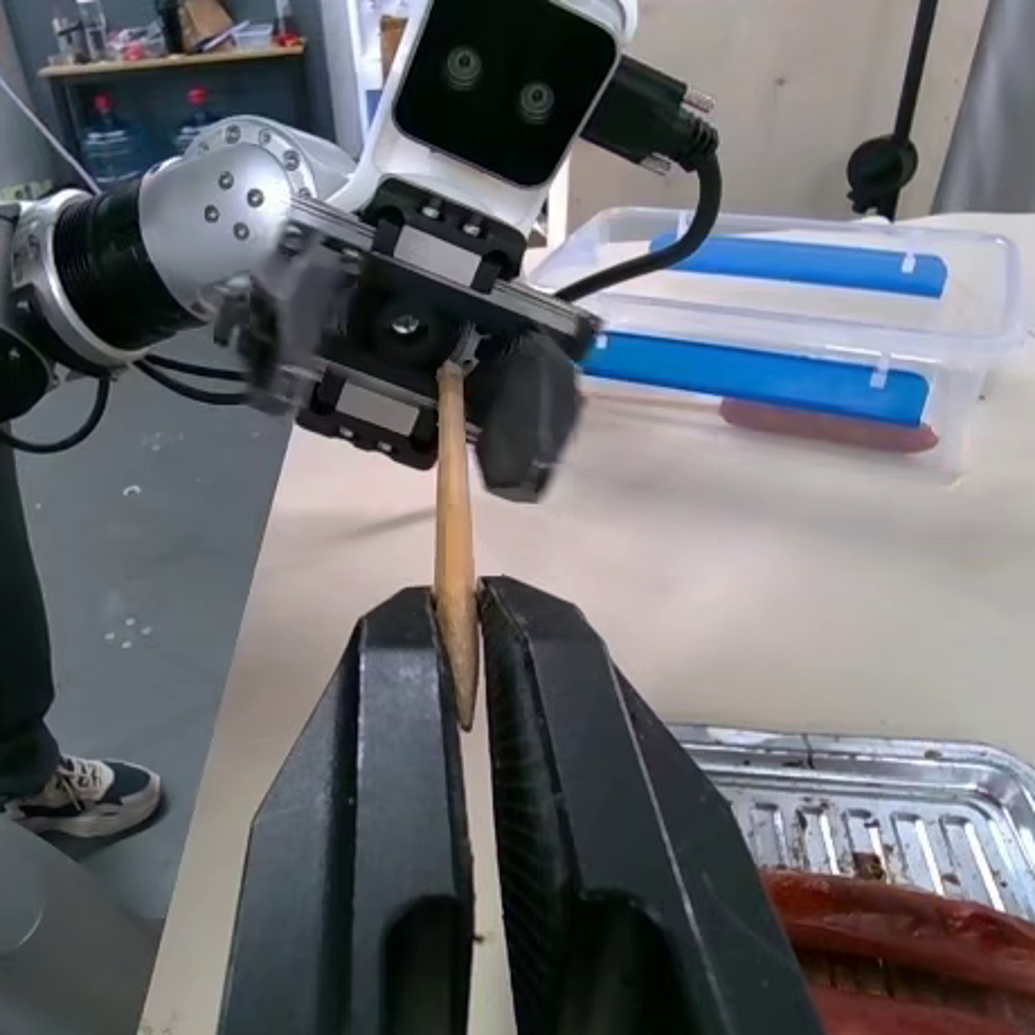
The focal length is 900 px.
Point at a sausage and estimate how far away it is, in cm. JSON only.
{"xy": [957, 939], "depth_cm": 19.8}
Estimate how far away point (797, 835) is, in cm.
24.1
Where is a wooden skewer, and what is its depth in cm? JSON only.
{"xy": [457, 617], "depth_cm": 9.6}
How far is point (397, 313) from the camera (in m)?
0.201
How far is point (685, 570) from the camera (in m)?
0.354
